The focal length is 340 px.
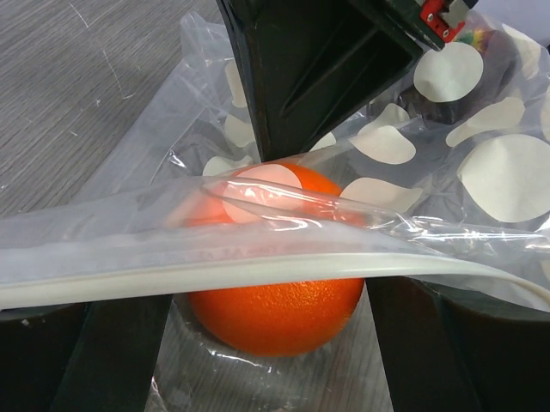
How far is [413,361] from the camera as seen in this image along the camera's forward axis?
0.096 metres

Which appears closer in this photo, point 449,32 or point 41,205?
point 449,32

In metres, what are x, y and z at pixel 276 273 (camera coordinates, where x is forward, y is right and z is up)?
(0.090, 0.000, -0.018)

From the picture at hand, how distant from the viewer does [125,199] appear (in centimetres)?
16.8

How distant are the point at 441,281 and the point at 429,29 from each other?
7.8 centimetres

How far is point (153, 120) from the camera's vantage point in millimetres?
200

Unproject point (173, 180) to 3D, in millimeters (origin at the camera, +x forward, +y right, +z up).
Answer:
(179, -54, 14)

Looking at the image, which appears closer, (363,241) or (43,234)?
(363,241)

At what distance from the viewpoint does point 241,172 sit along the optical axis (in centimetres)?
12.3

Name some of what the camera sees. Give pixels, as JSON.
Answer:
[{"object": "white zip strip", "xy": [215, 276]}]

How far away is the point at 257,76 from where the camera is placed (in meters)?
0.114

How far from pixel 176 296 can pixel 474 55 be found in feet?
0.561

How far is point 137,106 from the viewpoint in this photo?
0.202 m

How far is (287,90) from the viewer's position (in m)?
0.125

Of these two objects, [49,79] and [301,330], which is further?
[49,79]

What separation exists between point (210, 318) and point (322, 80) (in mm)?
94

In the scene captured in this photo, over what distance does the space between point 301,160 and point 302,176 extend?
0.075ft

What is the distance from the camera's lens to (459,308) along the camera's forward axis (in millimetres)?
74
